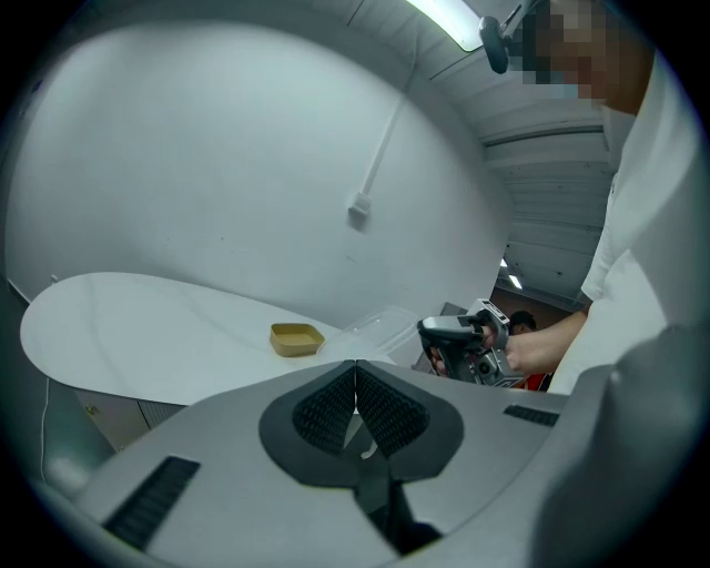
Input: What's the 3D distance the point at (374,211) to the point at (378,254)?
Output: 8.9in
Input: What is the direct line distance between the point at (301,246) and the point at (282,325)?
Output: 14.0in
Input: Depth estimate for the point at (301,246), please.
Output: 27.9in
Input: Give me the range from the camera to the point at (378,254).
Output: 34.8in
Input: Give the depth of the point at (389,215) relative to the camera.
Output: 33.6in
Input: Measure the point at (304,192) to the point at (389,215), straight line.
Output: 17.8in
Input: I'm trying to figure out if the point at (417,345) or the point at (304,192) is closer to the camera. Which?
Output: the point at (304,192)
